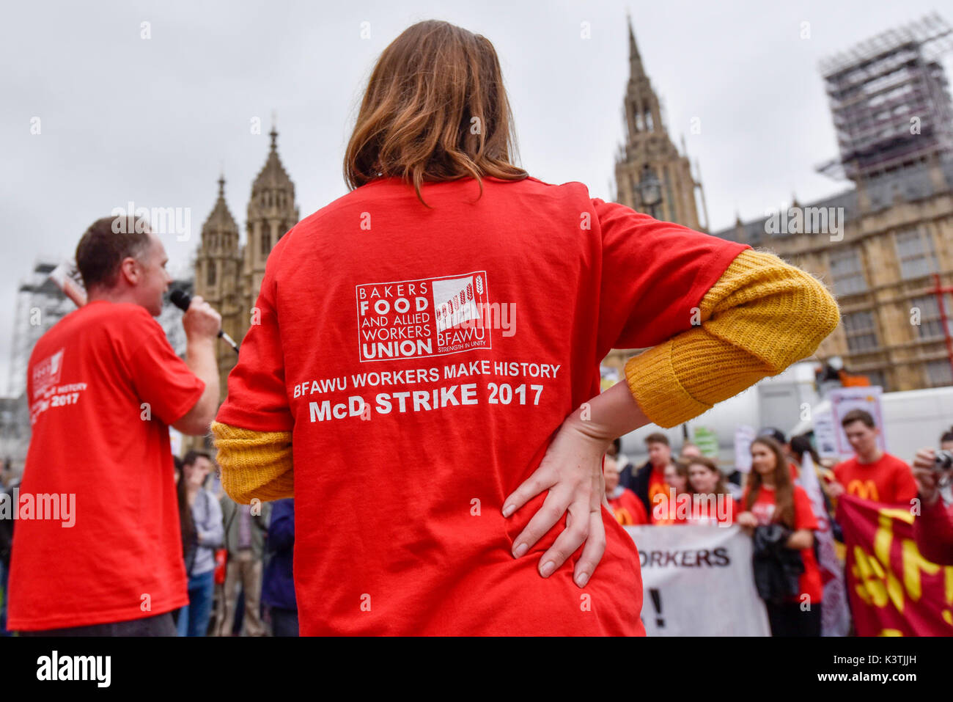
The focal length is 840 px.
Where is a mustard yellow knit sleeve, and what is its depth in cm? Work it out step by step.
Location: (734, 339)
Edges: (641, 406), (818, 282)
Size in pixels = √((818 − 641)² + (406 − 282)²) = 216 px
True size ≈ 25.5 cm
Distance from the camera = focal length × true size / size in pixels = 840 × 25.5 / 216 = 99.2 cm
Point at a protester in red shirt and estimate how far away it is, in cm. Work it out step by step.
Location: (473, 369)
Edges: (374, 631), (498, 59)
Size in pixels = √((498 − 374)² + (631 − 59)²) = 585 px
True size ≈ 71.2 cm
Distance from the camera = focal length × true size / size in pixels = 840 × 71.2 / 585 = 102.2 cm
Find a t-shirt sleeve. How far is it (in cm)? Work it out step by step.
Location: (261, 365)
Edges: (254, 428), (278, 240)
Size in pixels = √((278 − 254)² + (428 − 240)²) = 190 px
True size ≈ 25.3 cm
Distance from the camera = focal length × true size / size in pixels = 840 × 25.3 / 190 = 111.9 cm
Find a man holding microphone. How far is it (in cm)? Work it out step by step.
Location: (111, 447)
Edges: (85, 632), (139, 223)
Size in pixels = √((139 − 85)² + (632 − 223)²) = 413 px
True size ≈ 81.3 cm
Distance from the camera = focal length × true size / size in pixels = 840 × 81.3 / 413 = 165.4 cm
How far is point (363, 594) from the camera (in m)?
0.978
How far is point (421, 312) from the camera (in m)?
1.033
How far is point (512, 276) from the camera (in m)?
1.013
